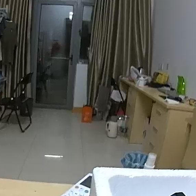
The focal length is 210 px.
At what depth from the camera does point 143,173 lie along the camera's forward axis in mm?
272

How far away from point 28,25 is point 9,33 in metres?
0.424

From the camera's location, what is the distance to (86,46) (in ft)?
12.090

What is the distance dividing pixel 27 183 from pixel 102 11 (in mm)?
3453

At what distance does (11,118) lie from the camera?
3067 mm

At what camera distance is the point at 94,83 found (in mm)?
3576

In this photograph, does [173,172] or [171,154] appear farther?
[171,154]

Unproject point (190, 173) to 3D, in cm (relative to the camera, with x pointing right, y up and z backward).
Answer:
(14.3, -10.8, -28.3)

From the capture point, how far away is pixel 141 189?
269 millimetres

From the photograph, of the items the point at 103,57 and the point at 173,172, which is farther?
the point at 103,57

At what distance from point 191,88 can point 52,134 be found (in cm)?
181.8

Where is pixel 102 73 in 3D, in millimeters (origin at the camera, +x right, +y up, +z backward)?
(76, 430, -3590)

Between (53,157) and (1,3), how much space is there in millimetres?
2827

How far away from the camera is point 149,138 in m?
2.013

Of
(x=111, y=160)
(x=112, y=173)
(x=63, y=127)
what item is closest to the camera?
(x=112, y=173)

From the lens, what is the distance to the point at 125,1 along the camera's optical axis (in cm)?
340.5

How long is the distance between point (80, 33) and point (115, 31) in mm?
616

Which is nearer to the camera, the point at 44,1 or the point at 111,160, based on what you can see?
the point at 111,160

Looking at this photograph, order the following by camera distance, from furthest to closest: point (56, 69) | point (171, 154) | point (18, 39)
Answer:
1. point (56, 69)
2. point (18, 39)
3. point (171, 154)

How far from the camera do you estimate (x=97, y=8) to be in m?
3.416

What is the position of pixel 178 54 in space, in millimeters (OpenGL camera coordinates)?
(1074, 608, -2643)

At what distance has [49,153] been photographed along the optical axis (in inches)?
84.00

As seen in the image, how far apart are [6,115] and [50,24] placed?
5.807ft
